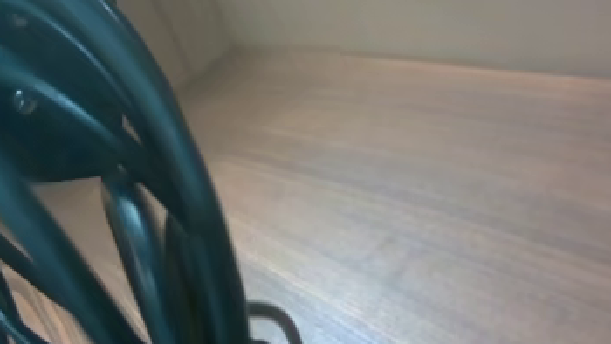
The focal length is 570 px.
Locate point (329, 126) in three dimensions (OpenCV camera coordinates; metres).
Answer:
(0.028, -0.061, 0.767)

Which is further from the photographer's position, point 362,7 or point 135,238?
point 362,7

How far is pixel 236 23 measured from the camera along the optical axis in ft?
3.55

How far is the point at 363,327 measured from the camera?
0.49 m

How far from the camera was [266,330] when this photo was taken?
527 millimetres

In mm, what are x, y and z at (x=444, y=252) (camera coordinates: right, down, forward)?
(121, 71, 530)

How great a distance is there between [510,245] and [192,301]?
1.567 ft

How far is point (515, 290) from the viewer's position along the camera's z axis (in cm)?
47.5

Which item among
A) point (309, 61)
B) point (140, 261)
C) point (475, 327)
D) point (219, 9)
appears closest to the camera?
point (140, 261)

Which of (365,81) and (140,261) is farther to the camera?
(365,81)

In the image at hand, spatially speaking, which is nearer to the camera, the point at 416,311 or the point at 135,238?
the point at 135,238

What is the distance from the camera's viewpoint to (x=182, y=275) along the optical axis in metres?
0.08

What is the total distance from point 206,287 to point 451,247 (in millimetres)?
481

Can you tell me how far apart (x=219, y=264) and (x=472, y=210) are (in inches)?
20.11

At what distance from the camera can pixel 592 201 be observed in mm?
519

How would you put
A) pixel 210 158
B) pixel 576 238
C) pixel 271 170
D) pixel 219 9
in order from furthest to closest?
pixel 219 9
pixel 210 158
pixel 271 170
pixel 576 238

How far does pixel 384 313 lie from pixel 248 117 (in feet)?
1.48

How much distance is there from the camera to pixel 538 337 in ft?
1.44

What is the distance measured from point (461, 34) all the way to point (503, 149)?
0.20 metres

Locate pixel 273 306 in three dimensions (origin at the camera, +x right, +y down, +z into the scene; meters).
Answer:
(-0.033, 0.129, 0.548)

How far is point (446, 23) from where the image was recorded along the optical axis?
2.458 feet

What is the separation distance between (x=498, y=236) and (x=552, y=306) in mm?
84

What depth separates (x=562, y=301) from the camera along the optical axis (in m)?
0.46
